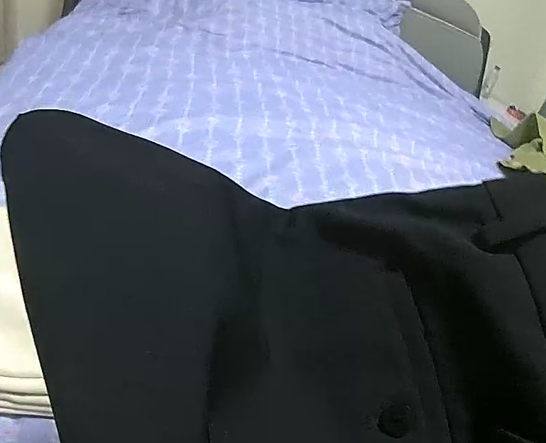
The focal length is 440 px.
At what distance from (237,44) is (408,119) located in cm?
52.8

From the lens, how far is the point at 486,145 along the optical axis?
133.3 cm

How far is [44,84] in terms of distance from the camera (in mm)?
815

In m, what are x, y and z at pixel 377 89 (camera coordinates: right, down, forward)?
(0.335, -0.414, 1.292)

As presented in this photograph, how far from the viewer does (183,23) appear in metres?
1.286

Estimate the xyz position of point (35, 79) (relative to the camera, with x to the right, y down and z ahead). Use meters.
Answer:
(-0.498, -0.344, 0.833)

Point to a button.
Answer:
[396,421]

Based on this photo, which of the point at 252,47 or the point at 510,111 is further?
the point at 510,111

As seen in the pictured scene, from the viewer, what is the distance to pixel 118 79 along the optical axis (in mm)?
880

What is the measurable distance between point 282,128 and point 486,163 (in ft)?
2.278

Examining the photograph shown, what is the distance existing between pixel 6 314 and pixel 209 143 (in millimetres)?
470

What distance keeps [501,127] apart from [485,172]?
2.045 feet

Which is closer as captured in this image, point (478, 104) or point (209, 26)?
point (209, 26)

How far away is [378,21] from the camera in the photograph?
159.4cm

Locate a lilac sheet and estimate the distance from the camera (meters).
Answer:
(250, 64), 1.117 meters

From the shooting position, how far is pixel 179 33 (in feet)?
3.980

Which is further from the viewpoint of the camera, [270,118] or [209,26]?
[209,26]

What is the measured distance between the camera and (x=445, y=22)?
1.788 meters

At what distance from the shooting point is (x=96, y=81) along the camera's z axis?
0.859 metres
